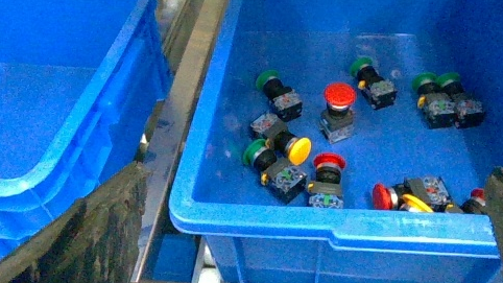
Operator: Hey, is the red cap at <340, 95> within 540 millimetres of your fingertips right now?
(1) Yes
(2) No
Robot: 1
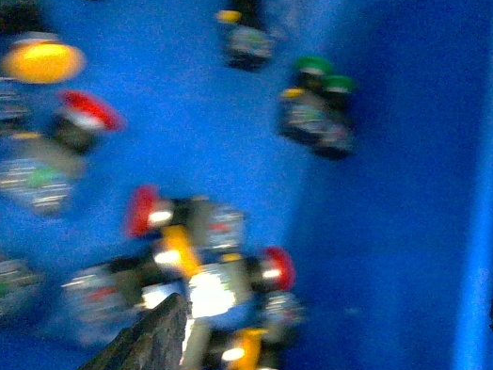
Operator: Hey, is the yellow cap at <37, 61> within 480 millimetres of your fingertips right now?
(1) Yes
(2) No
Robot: 1
